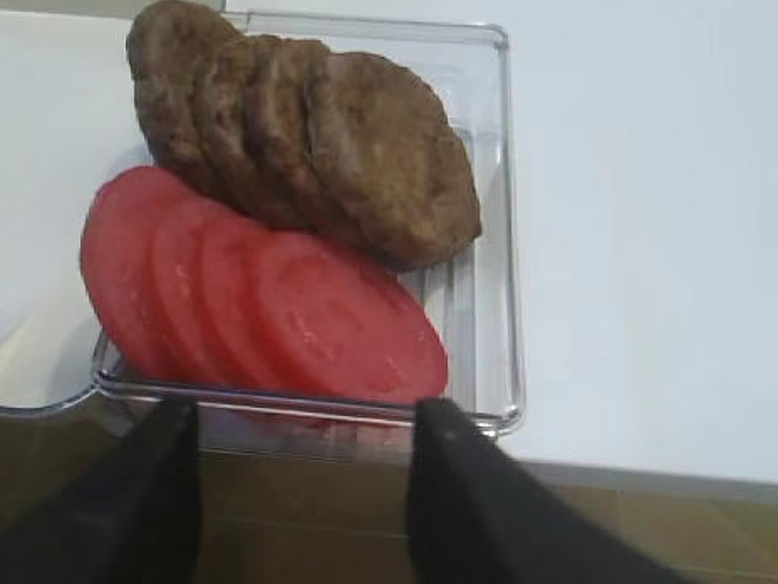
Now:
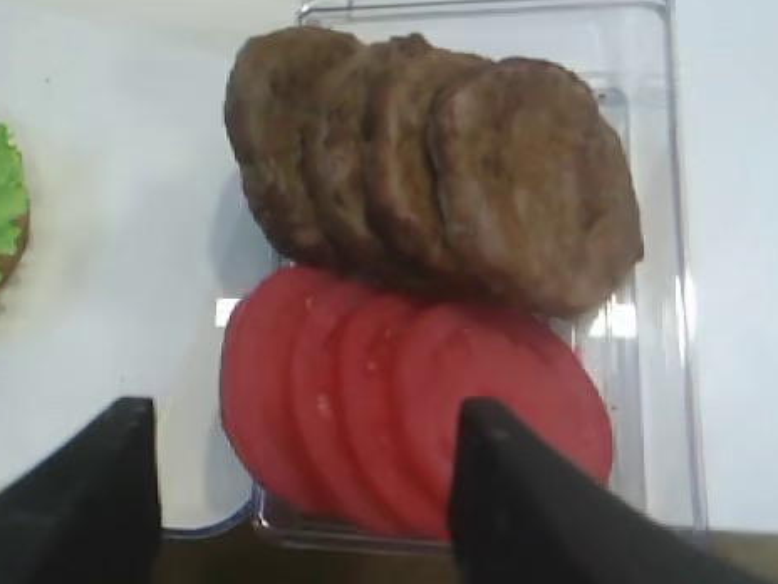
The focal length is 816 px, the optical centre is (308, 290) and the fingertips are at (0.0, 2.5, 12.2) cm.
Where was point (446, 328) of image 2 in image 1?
[304, 249]
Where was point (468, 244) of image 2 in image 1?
[330, 165]
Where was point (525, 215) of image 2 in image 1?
[381, 160]
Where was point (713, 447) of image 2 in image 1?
[537, 396]
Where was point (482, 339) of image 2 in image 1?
[335, 268]
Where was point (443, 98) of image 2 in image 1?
[319, 57]
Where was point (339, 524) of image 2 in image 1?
[184, 378]
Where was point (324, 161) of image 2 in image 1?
[211, 91]
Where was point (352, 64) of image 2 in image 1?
[245, 39]
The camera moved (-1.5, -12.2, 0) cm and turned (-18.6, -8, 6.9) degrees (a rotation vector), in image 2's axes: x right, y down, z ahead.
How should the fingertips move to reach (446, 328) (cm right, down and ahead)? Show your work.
Same point in image 1: (304, 249)
Lens distortion: small
Without the rotation = (304, 249) rotated by (18.6, 8, -6.9) degrees = (401, -39)
Parallax in y = -39 - 328 = -367 px
Pixels from centre = -39 - 290 = -329 px
Depth = (focal length * move down - pixels from centre * move ahead) / parallax = (816 * (-12.2) - (-329) * 0) / (-367) = (-9955.2 - 0) / (-367) = -9955.2 / (-367) = 27.1 cm
Right of the camera = (x - centre x) * depth / focal length = (446 - 308) * 27.1 / 816 = 4.6 cm
Down from the camera = (y - centre y) * depth / focal length = (328 - 290) * 27.1 / 816 = 1.3 cm
Offset = (right, down, depth) - fingertips = (4.6, 1.3, 27.1) - (0.0, 2.5, 12.2) = (4.6, -1.2, 14.9) cm
Would closing now pinch that exact spot? no
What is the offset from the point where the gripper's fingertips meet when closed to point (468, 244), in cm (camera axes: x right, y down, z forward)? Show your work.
Same point in image 1: (330, 165)
Lens distortion: small
Without the rotation = (330, 165) rotated by (18.6, 8, -6.9) degrees = (420, -144)
Parallax in y = -144 - 244 = -388 px
Pixels from centre = -144 - 290 = -434 px
Depth = (focal length * move down - pixels from centre * move ahead) / parallax = (816 * (-12.2) - (-434) * 0) / (-388) = (-9955.2 - 0) / (-388) = -9955.2 / (-388) = 25.7 cm
Right of the camera = (x - centre x) * depth / focal length = (468 - 308) * 25.7 / 816 = 5.0 cm
Down from the camera = (y - centre y) * depth / focal length = (244 - 290) * 25.7 / 816 = -1.4 cm
Offset = (right, down, depth) - fingertips = (5.0, -1.4, 25.7) - (0.0, 2.5, 12.2) = (5.0, -3.9, 13.5) cm
Would closing now pinch that exact spot? no
